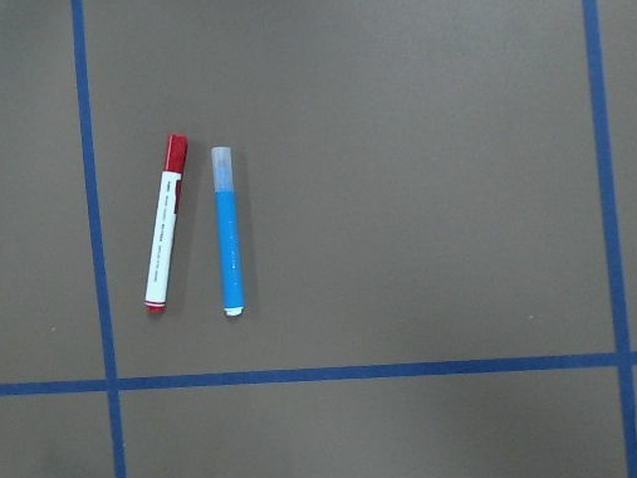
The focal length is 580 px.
Depth estimate for the point at (70, 82), please.
47.8 cm
Report the depth value at the point at (289, 121).
45.7 cm
Could you estimate how far the point at (1, 286) is from the camera?
48.4 cm
